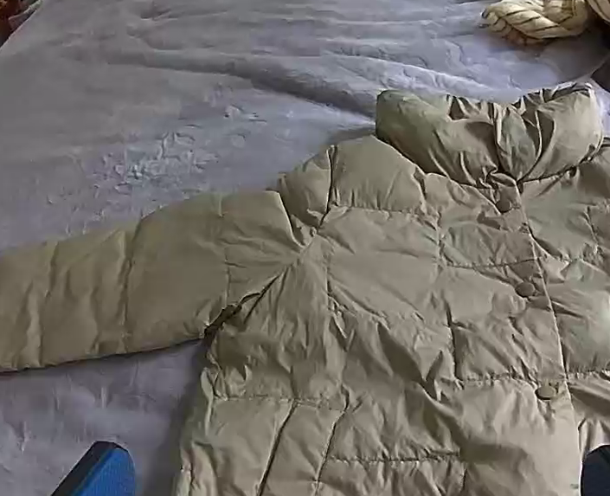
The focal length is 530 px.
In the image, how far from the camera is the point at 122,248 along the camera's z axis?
52.8 centimetres

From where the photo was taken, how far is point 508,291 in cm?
43.8

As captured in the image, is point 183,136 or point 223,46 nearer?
point 183,136

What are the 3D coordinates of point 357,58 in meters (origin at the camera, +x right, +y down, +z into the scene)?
(0.070, -0.267, 0.719)

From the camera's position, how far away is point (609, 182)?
18.78 inches

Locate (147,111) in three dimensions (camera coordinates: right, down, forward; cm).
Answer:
(-22.7, -19.8, 73.2)

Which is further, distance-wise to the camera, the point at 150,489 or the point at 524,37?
the point at 524,37

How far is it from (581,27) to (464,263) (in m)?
0.502

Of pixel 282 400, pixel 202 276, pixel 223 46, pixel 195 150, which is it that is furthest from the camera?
pixel 223 46

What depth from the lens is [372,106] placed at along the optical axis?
2.135ft

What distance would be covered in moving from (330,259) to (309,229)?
0.141ft

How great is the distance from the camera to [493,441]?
0.332 metres

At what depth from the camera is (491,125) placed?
1.744 feet

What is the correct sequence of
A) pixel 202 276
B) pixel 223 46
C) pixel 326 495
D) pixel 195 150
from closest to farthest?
pixel 326 495, pixel 202 276, pixel 195 150, pixel 223 46

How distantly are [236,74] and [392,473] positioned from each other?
0.604m

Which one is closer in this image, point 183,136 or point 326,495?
point 326,495

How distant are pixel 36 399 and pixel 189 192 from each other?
280 mm

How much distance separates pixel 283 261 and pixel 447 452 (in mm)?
217

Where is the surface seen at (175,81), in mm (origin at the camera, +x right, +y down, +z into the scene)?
(-200, -254, 775)

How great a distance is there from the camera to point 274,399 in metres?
0.398

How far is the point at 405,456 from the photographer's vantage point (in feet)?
1.133

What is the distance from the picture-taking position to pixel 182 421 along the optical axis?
0.419 metres

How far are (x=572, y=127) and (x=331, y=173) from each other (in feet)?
0.840
